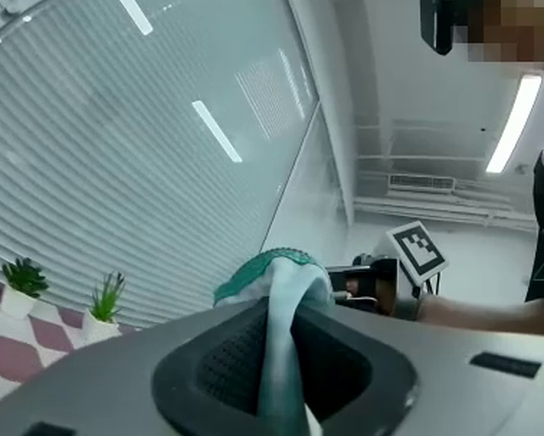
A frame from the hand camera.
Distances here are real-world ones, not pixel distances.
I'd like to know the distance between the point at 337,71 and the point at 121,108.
194 centimetres.
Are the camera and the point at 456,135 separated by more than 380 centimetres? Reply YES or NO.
NO.
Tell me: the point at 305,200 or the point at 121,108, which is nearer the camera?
The point at 121,108.
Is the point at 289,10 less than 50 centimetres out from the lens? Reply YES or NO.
NO.
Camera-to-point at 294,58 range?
103 centimetres.
